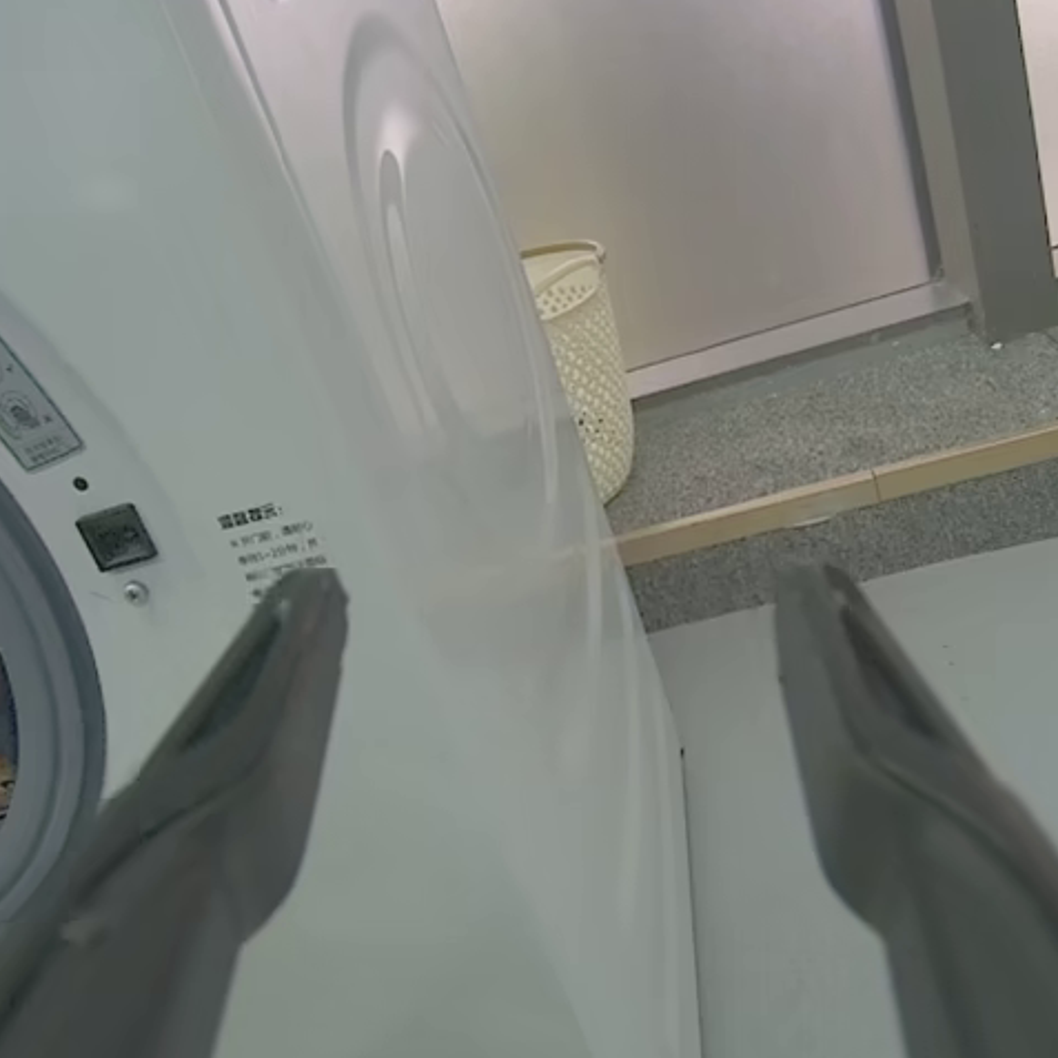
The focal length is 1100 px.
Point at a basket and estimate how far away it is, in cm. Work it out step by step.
Location: (560, 262)
Edge pixels: (559, 246), (626, 480)
Size in the image = √((626 - 559)² + (480 - 246)²) = 243 px
True size ≈ 24.8 cm
Depth = focal length × true size / size in the image = 1100 × 24.8 / 243 = 112.3 cm
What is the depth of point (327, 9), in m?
0.44
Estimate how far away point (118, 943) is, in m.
0.07
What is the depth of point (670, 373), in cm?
128.7
